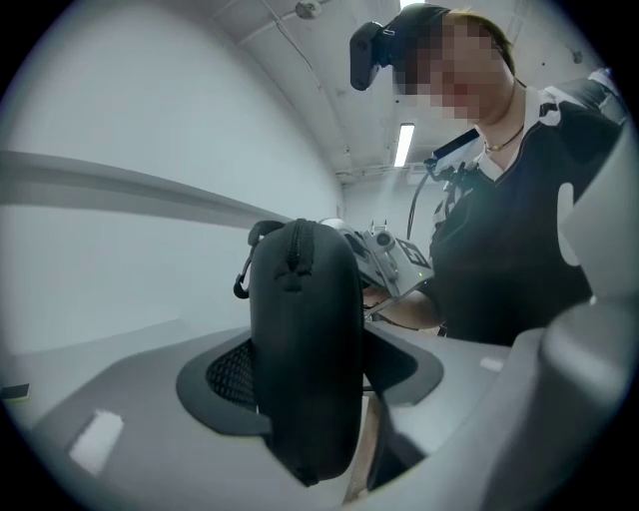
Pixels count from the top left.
Relative to the camera, the case near column 305, row 339 sits at a depth of 0.07 m.
Relative to the camera, pixel column 333, row 335 sits at a depth of 0.07 m.
The camera is separated from pixel column 391, row 213 by 3.31 m.
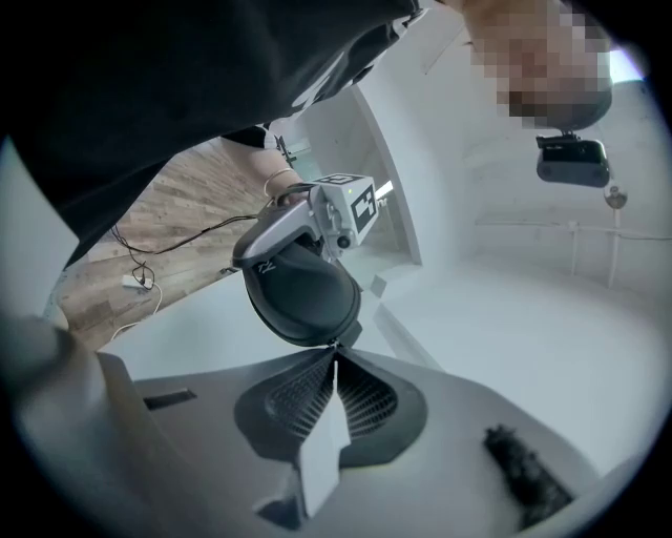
Relative to the camera, pixel column 289, row 182 sits at a depth of 0.25 m.
Relative to the camera, pixel column 402, row 244 sits at a depth of 3.61 m.
The camera is separated from pixel column 340, row 145 by 4.83 m.
